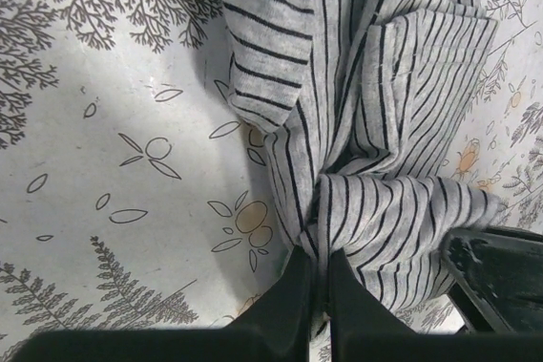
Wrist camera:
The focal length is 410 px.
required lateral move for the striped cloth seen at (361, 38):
Right
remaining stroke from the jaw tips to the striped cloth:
4 centimeters
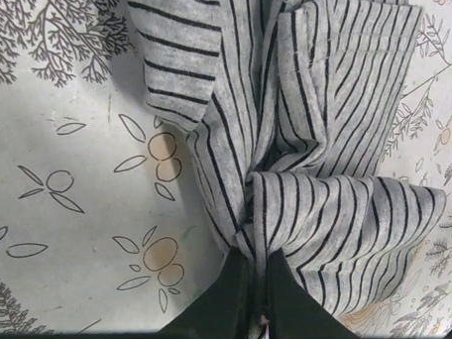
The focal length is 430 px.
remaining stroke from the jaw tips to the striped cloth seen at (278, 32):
4 centimeters
